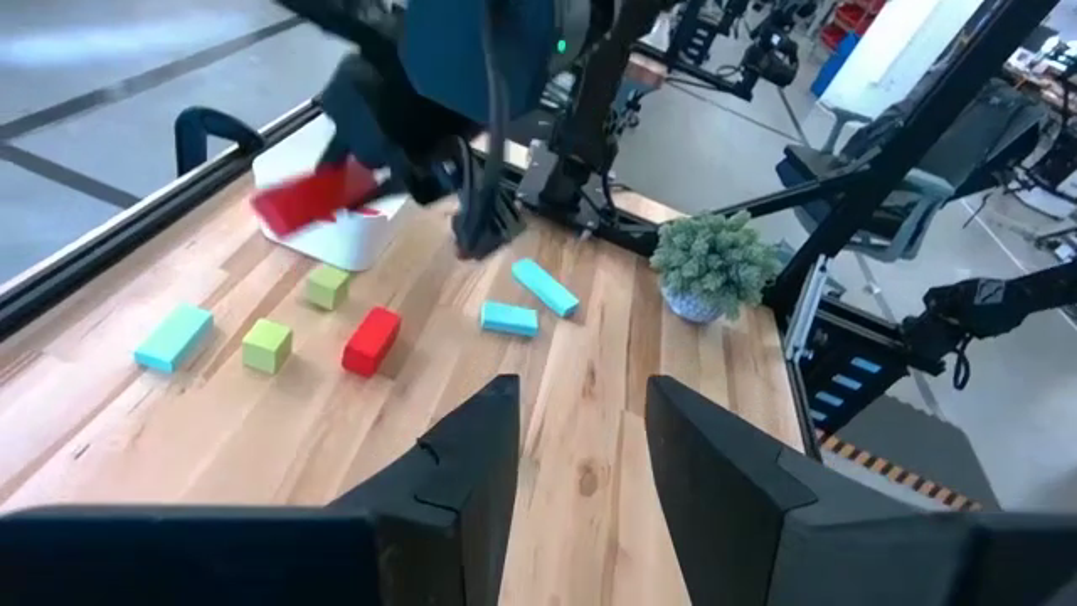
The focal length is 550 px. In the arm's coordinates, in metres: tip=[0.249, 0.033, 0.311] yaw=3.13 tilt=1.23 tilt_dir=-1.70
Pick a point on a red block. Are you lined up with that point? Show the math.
Red block: at (367, 345)
Where the gripper would land, going straight down: below the image
Offset right in the image ~ -0.077 m
Offset up in the image ~ 0.269 m
Image right, in the arm's axes = (cos(yaw), sin(yaw)) = (cos(3.13), sin(3.13)) = (-1.000, 0.012)
Image up, in the arm's axes = (-sin(yaw), cos(yaw)) = (-0.012, -1.000)
Move = offset right * image right + offset up * image up = -0.077 * (-1.000, 0.012) + 0.269 * (-0.012, -1.000) = (0.074, -0.270) m
Target = tip + move = (0.249, 0.033) + (0.074, -0.270) = (0.323, -0.237) m
Distance to move = sqrt(0.074**2 + (-0.270)**2) = 0.280 m
Lined up (within 0.02 m)? 0.280 >= 0.02, so no
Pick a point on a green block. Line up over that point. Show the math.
Green block: at (266, 342)
Where the gripper would land, going straight down: below the image
Offset right in the image ~ -0.154 m
Offset up in the image ~ 0.247 m
Image right, in the arm's axes = (cos(yaw), sin(yaw)) = (cos(3.13), sin(3.13)) = (-1.000, 0.012)
Image up, in the arm's axes = (-sin(yaw), cos(yaw)) = (-0.012, -1.000)
Move = offset right * image right + offset up * image up = -0.154 * (-1.000, 0.012) + 0.247 * (-0.012, -1.000) = (0.151, -0.249) m
Target = tip + move = (0.249, 0.033) + (0.151, -0.249) = (0.400, -0.216) m
Distance to move = sqrt(0.151**2 + (-0.249)**2) = 0.291 m
Lined up already (within 0.02 m)? 0.291 >= 0.02, so no
